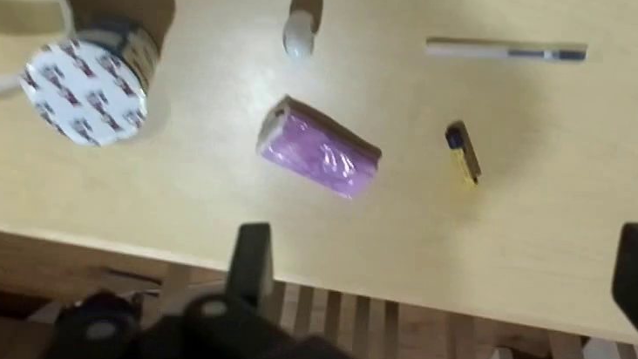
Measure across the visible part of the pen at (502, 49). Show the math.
Actual size ≈ 13.9 cm
Edges: (426, 46), (585, 54)
Apparent size = √((585 − 426)² + (54 − 46)²) = 159 px
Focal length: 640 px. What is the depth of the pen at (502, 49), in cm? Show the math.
Depth = focal length × actual size ÷ apparent size = 640 × 13.9 ÷ 159 = 55.9 cm
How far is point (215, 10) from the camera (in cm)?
55.5
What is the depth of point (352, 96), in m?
0.60
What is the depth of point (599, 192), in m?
0.66
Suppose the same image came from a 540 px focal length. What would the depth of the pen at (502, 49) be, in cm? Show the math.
Depth = focal length × actual size ÷ apparent size = 540 × 13.9 ÷ 159 = 47.2 cm
